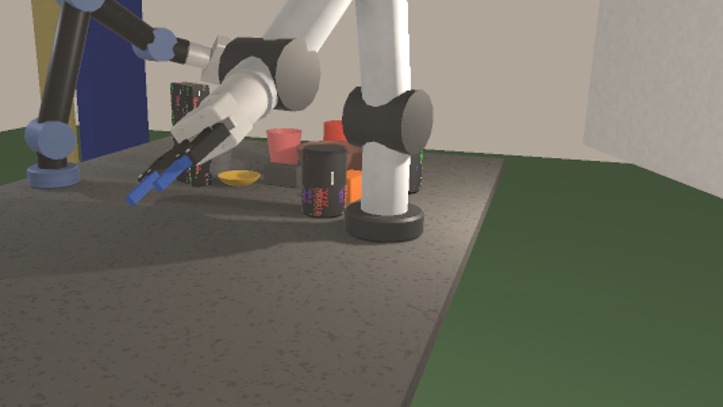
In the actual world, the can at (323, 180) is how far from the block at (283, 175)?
0.23 m
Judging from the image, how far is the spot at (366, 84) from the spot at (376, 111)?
0.04 m
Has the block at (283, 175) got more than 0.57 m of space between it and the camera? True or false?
True
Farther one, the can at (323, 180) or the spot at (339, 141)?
The spot at (339, 141)
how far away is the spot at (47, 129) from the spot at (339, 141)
0.58 m
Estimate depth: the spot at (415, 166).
1.24 m
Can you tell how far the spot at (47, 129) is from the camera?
1.19 m
